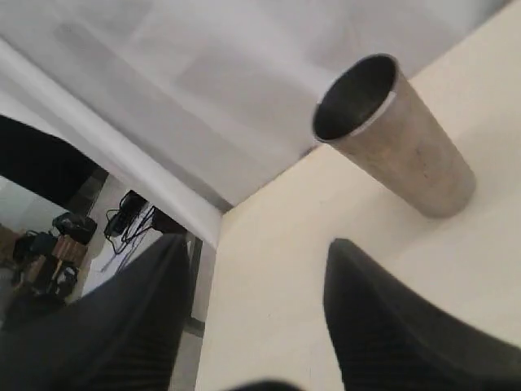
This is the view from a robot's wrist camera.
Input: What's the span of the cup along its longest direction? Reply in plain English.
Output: Along its longest axis, the cup measures 0.156m.
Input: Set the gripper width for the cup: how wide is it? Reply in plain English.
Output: Measured across, the cup comes to 0.071m.
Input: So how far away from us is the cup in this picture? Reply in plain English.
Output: The distance from the camera to the cup comes out to 0.301m.
